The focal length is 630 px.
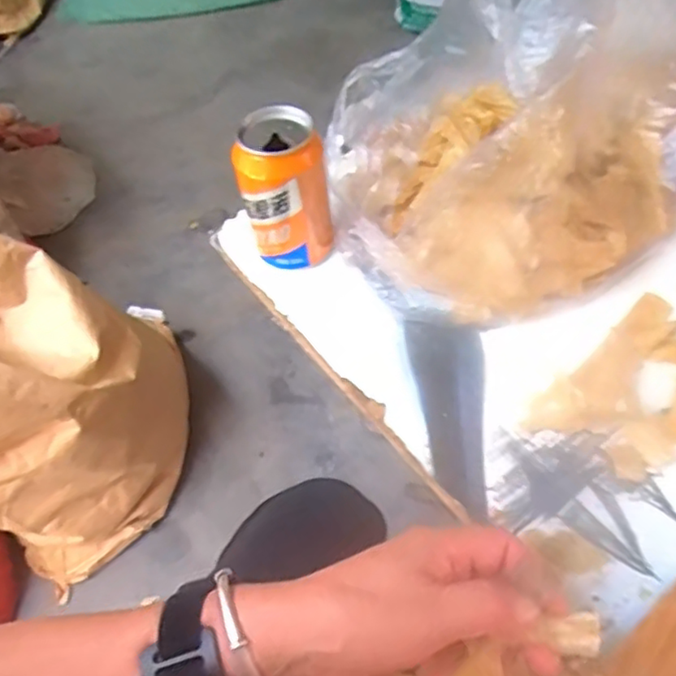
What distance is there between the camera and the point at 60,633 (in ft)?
0.965

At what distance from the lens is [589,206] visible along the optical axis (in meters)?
0.476

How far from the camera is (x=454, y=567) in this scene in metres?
0.295

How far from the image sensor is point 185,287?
1292mm

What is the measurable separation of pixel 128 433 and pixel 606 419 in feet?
1.905

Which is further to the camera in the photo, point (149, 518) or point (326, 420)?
point (326, 420)

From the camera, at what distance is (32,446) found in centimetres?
71.9

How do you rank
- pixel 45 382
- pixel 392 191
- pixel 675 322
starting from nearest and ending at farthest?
pixel 675 322 → pixel 392 191 → pixel 45 382

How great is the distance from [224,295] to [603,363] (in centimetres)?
88.5

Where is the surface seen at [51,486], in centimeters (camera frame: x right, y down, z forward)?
(-34.8, 18.0, 77.0)

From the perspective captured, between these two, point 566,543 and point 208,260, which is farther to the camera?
point 208,260

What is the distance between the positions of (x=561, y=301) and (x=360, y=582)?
0.894 ft

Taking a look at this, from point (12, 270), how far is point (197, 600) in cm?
62.5

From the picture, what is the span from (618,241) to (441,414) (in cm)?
18.9

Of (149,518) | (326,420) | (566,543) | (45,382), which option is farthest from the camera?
(326,420)

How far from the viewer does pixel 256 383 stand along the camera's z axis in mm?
1088

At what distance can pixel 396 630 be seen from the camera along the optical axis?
27.0 cm

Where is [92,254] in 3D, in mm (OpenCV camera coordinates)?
(-552, -187, 1424)

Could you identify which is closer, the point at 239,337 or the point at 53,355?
the point at 53,355

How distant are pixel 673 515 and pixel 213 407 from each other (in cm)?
81.3

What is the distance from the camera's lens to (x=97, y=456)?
2.540 ft

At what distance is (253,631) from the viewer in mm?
279

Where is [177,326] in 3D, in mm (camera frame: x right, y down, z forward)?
(-302, -22, 1191)
